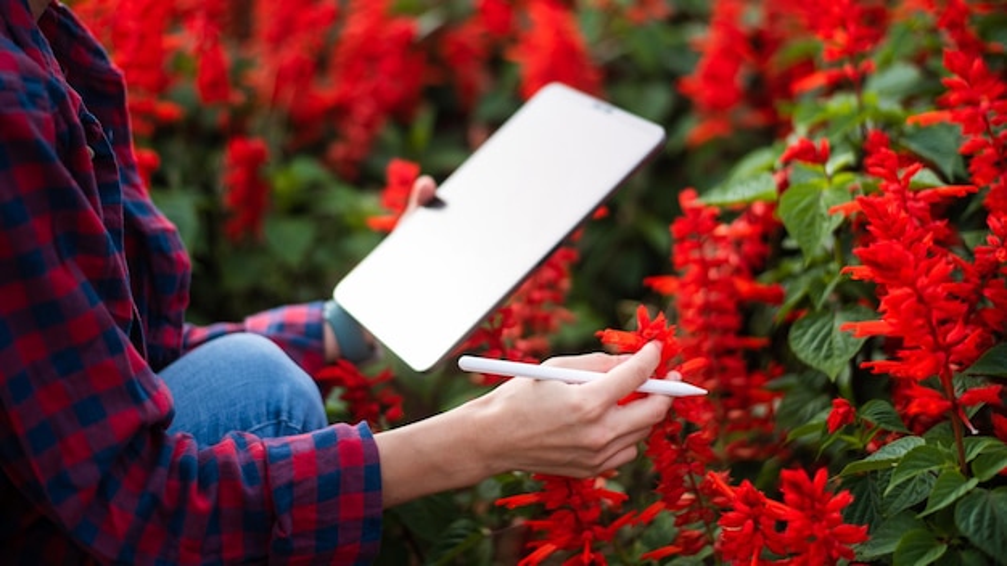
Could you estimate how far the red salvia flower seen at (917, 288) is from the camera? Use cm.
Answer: 99.3 centimetres
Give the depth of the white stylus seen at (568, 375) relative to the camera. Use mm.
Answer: 1046 millimetres
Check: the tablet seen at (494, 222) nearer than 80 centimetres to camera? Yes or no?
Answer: no
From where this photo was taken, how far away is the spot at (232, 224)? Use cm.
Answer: 171.1 centimetres
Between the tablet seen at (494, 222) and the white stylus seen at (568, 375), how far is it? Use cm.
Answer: 28.7 centimetres
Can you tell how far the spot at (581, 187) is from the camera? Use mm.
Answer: 1288 millimetres
